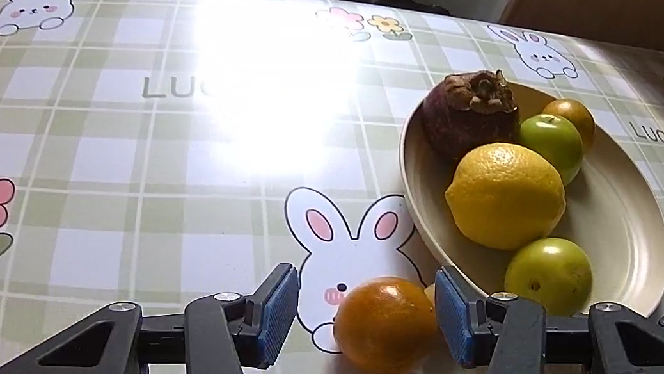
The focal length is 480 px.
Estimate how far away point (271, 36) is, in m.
0.333
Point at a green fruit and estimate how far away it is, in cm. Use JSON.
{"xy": [549, 271], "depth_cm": 20.0}
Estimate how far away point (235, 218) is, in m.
0.227
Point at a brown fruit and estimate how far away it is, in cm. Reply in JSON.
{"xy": [386, 326], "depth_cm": 17.4}
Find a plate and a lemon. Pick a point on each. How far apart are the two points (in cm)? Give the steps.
Plate: at (613, 216), depth ≈ 29.3 cm
Lemon: at (506, 196), depth ≈ 21.7 cm
Difference in the image plane ≈ 10.5 cm
Depth difference = 29.3 - 21.7 = 7.6 cm
Straight-line distance = √(difference in the image plane² + depth difference²) = √(10.5² + 7.6²) = 13.0 cm
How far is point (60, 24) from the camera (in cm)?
28.5
